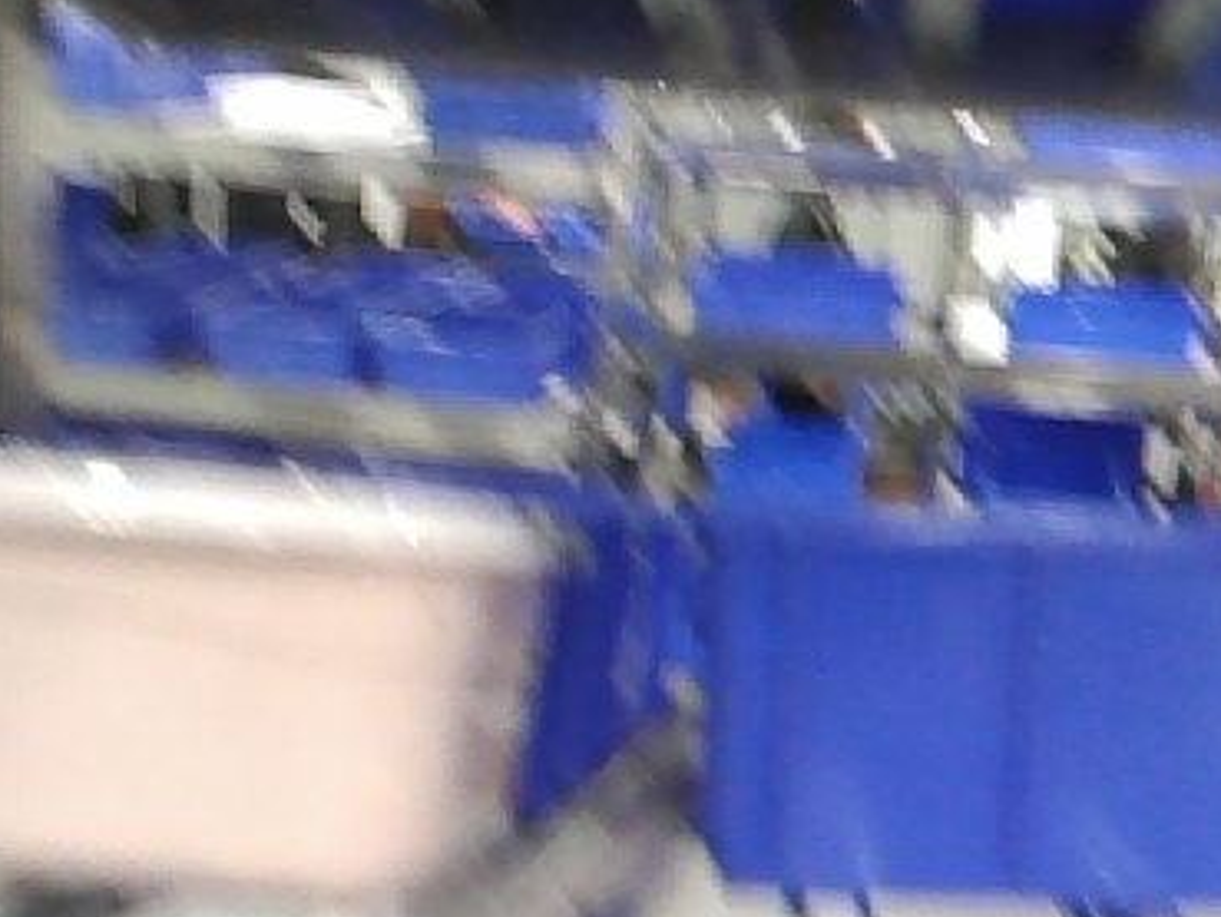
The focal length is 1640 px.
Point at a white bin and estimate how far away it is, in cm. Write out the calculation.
Pixel: (24, 663)
Edges: (107, 877), (143, 465)
Span in the image = √((143 - 107)² + (877 - 465)²) = 414 px
Real span ≈ 14.5 cm
Depth = focal length · real span / span in the image = 1640 · 14.5 / 414 = 57.4 cm
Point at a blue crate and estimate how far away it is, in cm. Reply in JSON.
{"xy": [1110, 713], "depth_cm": 67.3}
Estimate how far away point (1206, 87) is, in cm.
102.0
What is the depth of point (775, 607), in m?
0.676
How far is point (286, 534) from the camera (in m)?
0.547
